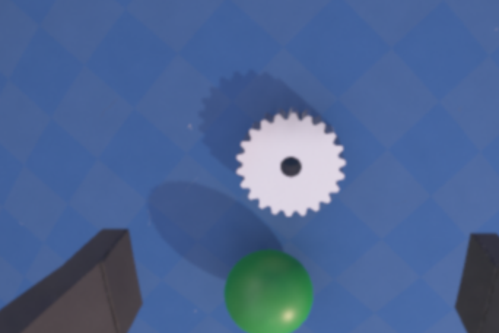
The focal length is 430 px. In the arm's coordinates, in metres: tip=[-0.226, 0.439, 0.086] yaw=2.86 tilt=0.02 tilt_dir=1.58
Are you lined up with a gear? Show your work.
Gear: at (291, 178)
Where the gripper would land: (299, 150)
Gap right in the picture ≈ -0.004 m
Gap up in the picture ≈ -0.008 m
Picture right, in the arm's axes = (cos(yaw), sin(yaw)) = (cos(2.86), sin(2.86)) = (-0.961, 0.278)
Picture up, in the arm's axes = (-sin(yaw), cos(yaw)) = (-0.278, -0.961)
Move = gap right · picture right + gap up · picture up = -0.004 · (-0.961, 0.278) + (-0.008) · (-0.278, -0.961) = (0.006, 0.007) m
New position = tip + move = (-0.226, 0.439) + (0.006, 0.007) = (-0.220, 0.446) m
Distance to move = √(0.006² + 0.007²) = 0.009 m
Lined up (within 0.02 m)? 0.009 < 0.02, so yes
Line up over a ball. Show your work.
Ball: at (269, 294)
Where the gripper would land: (299, 150)
Gap right in the picture ≈ -0.012 m
Gap up in the picture ≈ -0.052 m
Picture right, in the arm's axes = (cos(yaw), sin(yaw)) = (cos(2.86), sin(2.86)) = (-0.961, 0.278)
Picture up, in the arm's axes = (-sin(yaw), cos(yaw)) = (-0.278, -0.961)
Move = gap right · picture right + gap up · picture up = -0.012 · (-0.961, 0.278) + (-0.052) · (-0.278, -0.961) = (0.026, 0.047) m
New position = tip + move = (-0.226, 0.439) + (0.026, 0.047) = (-0.200, 0.486) m
Distance to move = √(0.026² + 0.047²) = 0.054 m
Lined up before the move (within 0.02 m)? 0.054 ≥ 0.02, so no
